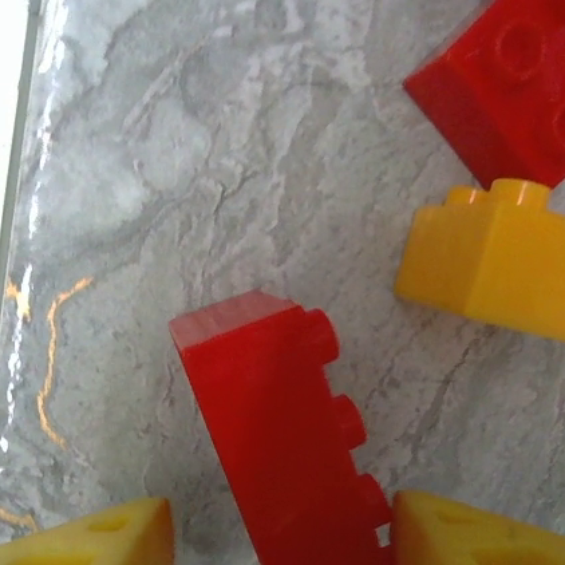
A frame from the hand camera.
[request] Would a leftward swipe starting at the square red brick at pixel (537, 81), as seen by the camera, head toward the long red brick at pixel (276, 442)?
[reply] yes
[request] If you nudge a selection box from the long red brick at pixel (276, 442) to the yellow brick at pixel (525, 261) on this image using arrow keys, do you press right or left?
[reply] right
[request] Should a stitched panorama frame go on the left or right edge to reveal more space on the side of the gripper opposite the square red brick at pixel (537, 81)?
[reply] left
